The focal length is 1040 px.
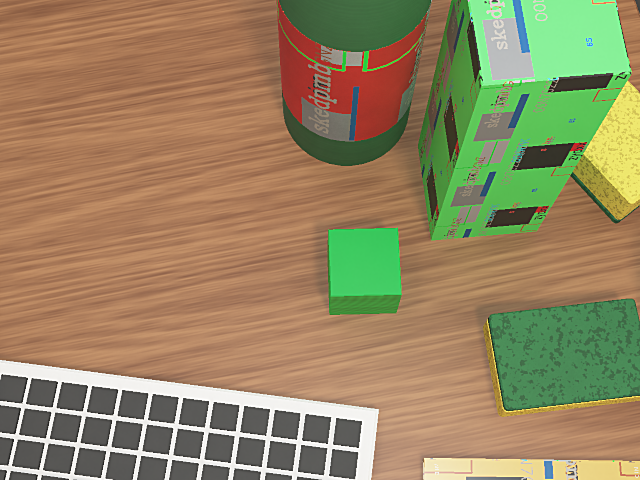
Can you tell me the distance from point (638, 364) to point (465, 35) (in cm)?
25.0

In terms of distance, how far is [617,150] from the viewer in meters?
0.672

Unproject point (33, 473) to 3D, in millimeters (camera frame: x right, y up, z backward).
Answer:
(-173, -141, -626)

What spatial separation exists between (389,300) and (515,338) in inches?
3.20

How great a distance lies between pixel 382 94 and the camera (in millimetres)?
618

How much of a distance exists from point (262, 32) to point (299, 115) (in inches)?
4.22

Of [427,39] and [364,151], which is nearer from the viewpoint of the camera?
[364,151]

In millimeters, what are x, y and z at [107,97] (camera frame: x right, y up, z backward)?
(-149, 100, -725)

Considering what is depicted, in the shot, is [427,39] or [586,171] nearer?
[586,171]

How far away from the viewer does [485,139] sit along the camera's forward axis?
1.783 feet

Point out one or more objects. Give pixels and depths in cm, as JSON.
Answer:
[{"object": "box", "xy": [515, 109], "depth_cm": 51.3}, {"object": "block", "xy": [363, 271], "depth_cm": 63.9}]

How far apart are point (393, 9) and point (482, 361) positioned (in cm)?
24.7

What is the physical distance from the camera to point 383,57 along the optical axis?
575mm

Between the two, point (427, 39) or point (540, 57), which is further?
point (427, 39)

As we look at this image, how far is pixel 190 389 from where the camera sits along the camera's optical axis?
0.643 metres

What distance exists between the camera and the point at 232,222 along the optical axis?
2.281 ft

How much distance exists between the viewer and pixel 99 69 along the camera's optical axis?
73.3 centimetres

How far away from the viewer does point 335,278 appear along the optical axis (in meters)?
0.637
